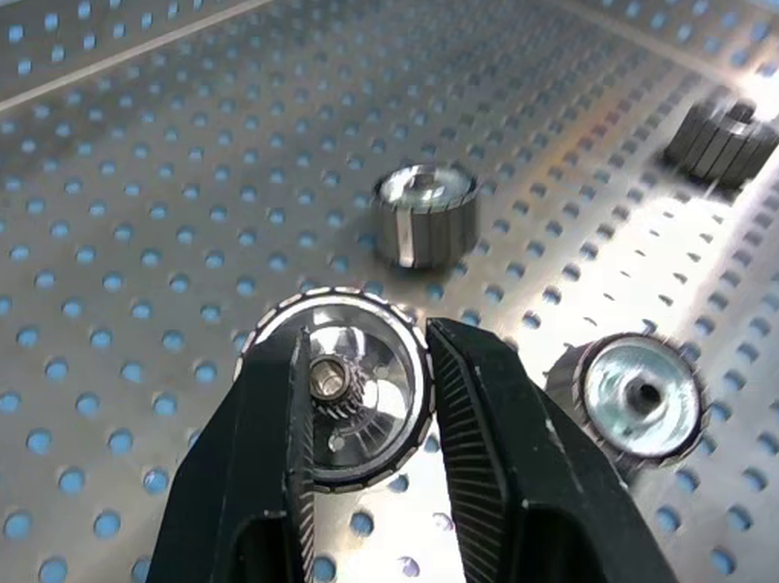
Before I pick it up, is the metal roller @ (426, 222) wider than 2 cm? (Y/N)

Y.

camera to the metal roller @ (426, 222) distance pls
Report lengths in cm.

21.4

